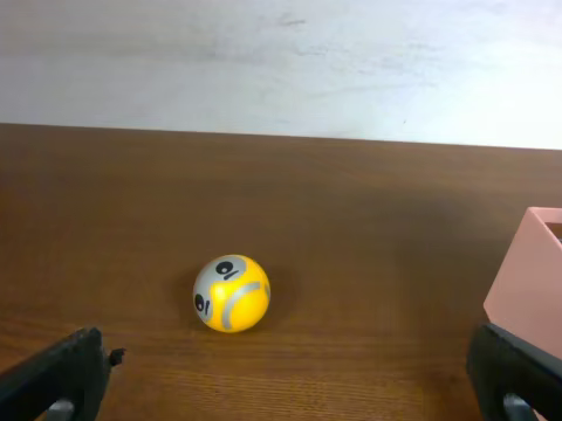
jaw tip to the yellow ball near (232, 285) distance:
18 cm
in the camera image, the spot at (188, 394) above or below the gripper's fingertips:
below
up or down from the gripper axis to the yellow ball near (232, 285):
down
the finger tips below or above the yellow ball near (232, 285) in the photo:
below
